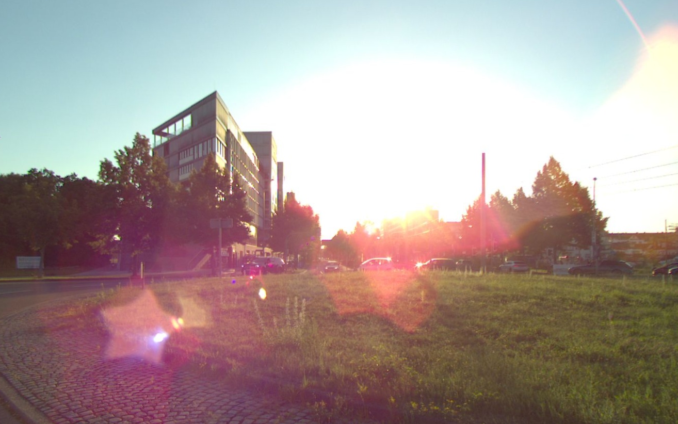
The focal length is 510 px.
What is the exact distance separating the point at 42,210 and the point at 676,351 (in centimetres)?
4272

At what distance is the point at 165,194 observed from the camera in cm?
4609

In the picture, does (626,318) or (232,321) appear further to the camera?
(626,318)

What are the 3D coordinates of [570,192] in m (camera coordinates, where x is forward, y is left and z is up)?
(70.32, -29.59, 2.34)

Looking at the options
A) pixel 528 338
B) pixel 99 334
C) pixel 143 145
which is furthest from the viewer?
pixel 143 145

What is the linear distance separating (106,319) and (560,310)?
9016 millimetres

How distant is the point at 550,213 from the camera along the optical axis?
70.8m

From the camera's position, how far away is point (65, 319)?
10603 millimetres

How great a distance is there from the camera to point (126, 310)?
10.9m

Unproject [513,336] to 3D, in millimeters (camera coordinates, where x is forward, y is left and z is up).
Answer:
(7394, -2407, -1702)

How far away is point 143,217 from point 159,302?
34775 mm

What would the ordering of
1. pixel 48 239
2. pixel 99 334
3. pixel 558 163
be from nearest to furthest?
pixel 99 334, pixel 48 239, pixel 558 163

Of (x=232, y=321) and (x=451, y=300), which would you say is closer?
(x=232, y=321)

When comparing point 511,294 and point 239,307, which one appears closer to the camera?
point 239,307

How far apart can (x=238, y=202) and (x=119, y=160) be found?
12.9m

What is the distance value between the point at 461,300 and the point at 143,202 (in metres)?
42.6

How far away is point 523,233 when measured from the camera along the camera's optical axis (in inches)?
3210

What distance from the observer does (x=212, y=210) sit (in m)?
53.0

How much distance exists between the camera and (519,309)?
10.7 metres

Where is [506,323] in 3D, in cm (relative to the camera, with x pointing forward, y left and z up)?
(881, -276, -182)

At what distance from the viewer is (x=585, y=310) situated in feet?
35.1

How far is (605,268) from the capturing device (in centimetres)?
4469

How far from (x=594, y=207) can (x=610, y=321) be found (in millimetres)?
56340
